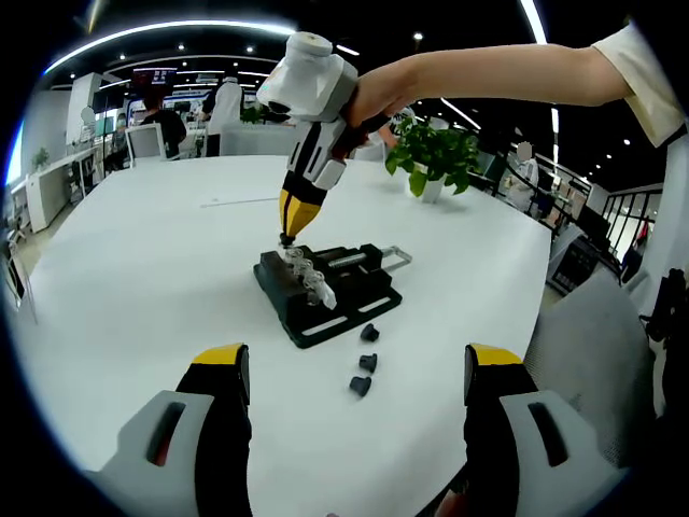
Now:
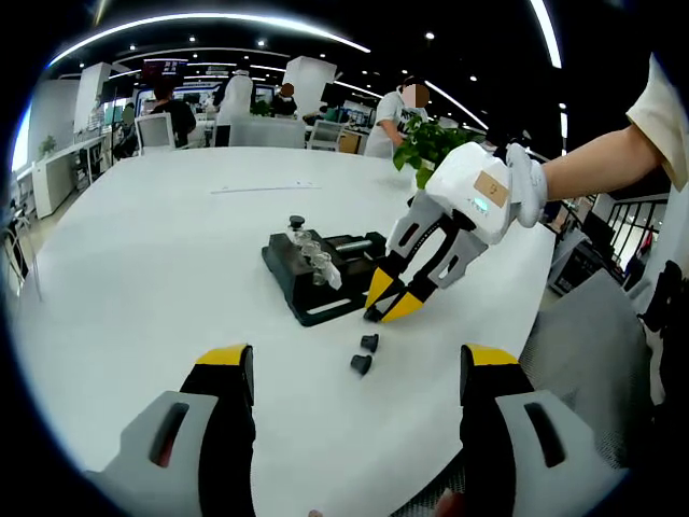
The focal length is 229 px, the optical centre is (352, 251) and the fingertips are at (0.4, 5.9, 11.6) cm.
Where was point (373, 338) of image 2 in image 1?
[371, 358]
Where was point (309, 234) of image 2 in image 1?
[301, 251]
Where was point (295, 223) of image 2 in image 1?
[286, 240]
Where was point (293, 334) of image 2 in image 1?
[288, 355]
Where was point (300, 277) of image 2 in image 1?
[294, 298]
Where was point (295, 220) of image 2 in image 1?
[285, 238]
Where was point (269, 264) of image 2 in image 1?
[262, 283]
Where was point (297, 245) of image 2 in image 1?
[289, 263]
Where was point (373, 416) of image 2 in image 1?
[371, 432]
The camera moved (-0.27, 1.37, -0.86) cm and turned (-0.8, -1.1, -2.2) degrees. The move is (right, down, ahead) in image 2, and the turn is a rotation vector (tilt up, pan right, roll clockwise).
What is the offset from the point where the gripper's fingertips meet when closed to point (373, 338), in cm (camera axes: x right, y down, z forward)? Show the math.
Match in image 1: (371, 358)
Lens distortion: too large to triangulate
Depth by eye ≈ 20.3 cm
Right of the camera ≈ 2.0 cm
Down from the camera ≈ 8.2 cm
Offset = (right, down, depth) - fingertips = (2.0, 8.2, 20.3) - (0.4, 5.9, 11.6) = (1.6, 2.3, 8.7) cm
Would the fingertips close on that exact spot? no
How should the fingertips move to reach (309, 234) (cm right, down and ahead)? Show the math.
Match in image 1: (301, 251)
Lens distortion: small
Without the rotation = (301, 251) rotated by (0.8, 1.1, 2.2) degrees = (306, 246)
Parallax in y = 246 - 234 = 12 px
Pixels from centre = 246 - 251 = -5 px
Depth = (focal length · move down - pixels from centre · move ahead) / parallax = (229 · 1.37 - (-5) · (-0.86)) / 12 = (313.73 - 4.3) / 12 = 309.43 / 12 = 25.8 cm
Right of the camera = (x - centre x) · depth / focal length = (309 - 352) · 25.8 / 229 = -4.8 cm
Down from the camera = (y - centre y) · depth / focal length = (234 - 251) · 25.8 / 229 = -1.9 cm
Offset = (right, down, depth) - fingertips = (-4.8, -1.9, 25.8) - (0.4, 5.9, 11.6) = (-5.2, -7.8, 14.2) cm
Would the fingertips close on that exact spot? no
